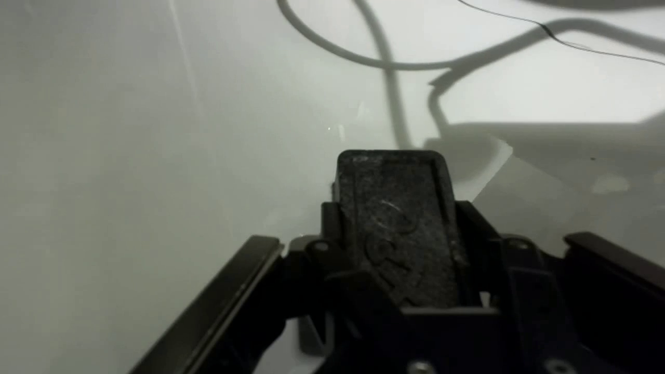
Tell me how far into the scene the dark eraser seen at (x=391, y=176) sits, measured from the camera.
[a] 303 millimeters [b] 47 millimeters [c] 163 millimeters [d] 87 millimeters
c
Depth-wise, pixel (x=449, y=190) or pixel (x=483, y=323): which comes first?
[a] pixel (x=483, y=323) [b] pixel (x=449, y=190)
a
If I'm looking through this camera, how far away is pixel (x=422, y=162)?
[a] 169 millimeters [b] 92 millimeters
a
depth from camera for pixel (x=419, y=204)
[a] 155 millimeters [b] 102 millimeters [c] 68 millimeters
a
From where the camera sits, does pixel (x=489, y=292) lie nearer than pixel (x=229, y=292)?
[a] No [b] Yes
a
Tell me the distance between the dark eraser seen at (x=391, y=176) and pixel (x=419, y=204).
17 millimeters
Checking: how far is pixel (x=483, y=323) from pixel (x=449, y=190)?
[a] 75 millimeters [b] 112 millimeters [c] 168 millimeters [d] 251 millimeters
a
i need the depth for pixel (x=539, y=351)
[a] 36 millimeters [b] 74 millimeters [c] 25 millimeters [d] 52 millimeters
b
